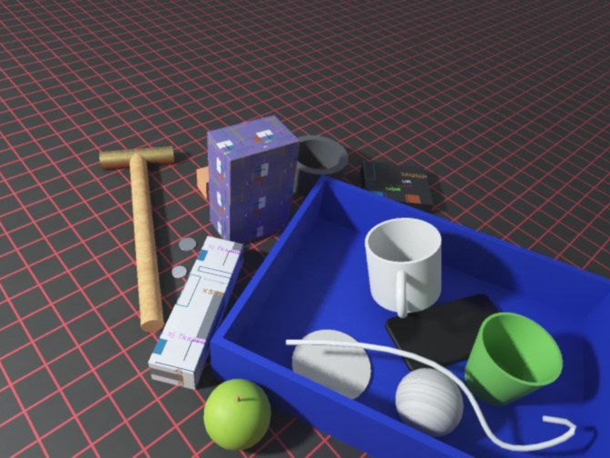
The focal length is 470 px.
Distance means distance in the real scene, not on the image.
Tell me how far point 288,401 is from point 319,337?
0.329 ft

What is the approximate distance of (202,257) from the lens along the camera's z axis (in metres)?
0.575

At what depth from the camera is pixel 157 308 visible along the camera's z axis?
534 millimetres

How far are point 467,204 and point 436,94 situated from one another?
349 mm

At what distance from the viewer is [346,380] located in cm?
51.9

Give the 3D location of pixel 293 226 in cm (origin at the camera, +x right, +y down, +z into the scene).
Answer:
(-1.4, -0.3, 58.0)

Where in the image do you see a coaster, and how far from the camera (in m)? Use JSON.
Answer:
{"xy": [333, 363], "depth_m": 0.531}

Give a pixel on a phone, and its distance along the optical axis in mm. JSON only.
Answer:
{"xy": [441, 331], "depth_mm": 576}

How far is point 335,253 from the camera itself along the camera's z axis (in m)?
0.655

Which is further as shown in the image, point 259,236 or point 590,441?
point 259,236

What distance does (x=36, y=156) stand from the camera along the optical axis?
28.44 inches

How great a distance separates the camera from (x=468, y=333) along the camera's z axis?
0.578m

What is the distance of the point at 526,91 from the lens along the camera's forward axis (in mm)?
1076

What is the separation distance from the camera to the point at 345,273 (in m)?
0.632

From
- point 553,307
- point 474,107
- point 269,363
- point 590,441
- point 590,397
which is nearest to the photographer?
point 269,363

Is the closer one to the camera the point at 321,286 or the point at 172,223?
the point at 321,286

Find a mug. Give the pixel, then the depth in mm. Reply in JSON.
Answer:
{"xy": [414, 273], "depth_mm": 513}

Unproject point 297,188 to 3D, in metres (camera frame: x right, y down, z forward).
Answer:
(-0.012, -0.063, 0.730)

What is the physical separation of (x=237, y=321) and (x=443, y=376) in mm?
218

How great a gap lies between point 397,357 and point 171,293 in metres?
0.286
